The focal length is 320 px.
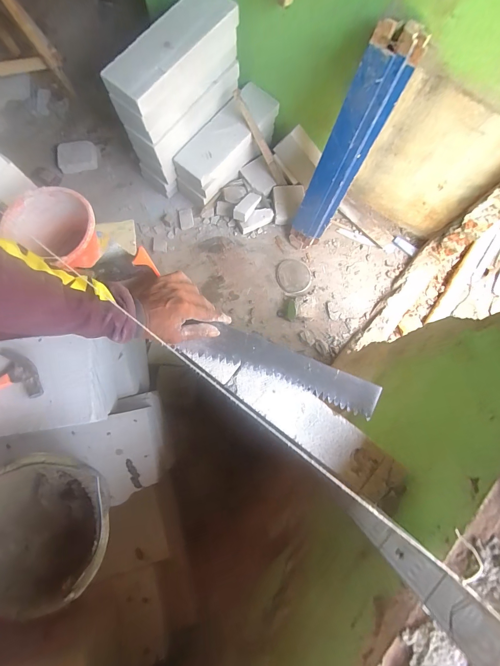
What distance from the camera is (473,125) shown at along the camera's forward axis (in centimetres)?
123.5

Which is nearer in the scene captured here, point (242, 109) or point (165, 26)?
point (165, 26)

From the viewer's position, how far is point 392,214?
6.300 feet

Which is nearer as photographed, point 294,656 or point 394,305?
point 294,656

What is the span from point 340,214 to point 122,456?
1801 mm

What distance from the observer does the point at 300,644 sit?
0.443m

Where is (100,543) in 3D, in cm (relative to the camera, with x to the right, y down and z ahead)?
(-25.8, 36.3, 54.7)

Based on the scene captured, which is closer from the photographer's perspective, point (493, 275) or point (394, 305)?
point (394, 305)

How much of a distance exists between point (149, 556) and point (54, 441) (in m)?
0.380

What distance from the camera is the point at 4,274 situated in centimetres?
27.4

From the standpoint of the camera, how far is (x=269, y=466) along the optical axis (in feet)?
4.351

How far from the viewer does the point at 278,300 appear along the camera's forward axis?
1852 millimetres

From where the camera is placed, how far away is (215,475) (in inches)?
57.59

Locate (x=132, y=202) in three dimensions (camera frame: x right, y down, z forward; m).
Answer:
(-0.724, -0.806, 1.949)

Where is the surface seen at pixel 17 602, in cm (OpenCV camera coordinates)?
(-39.1, 45.3, 53.3)

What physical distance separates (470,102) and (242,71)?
117.0cm

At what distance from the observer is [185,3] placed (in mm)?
1388

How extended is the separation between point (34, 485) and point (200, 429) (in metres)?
0.966

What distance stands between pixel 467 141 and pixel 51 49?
2.316 metres

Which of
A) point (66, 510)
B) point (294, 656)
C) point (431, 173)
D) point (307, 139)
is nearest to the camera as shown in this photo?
point (294, 656)

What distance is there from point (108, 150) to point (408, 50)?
68.08 inches

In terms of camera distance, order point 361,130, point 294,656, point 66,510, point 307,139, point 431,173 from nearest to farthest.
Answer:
point 294,656 < point 66,510 < point 361,130 < point 431,173 < point 307,139

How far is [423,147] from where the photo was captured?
1438 millimetres
